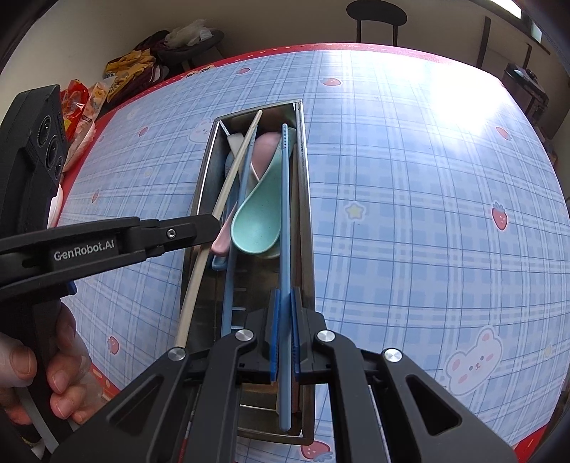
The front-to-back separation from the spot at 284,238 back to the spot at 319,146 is 0.075 meters.
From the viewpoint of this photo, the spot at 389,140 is 0.196 meters away.
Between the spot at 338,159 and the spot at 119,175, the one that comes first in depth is the spot at 338,159.
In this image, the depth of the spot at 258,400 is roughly 0.142 meters.
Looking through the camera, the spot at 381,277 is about 0.155 meters away.
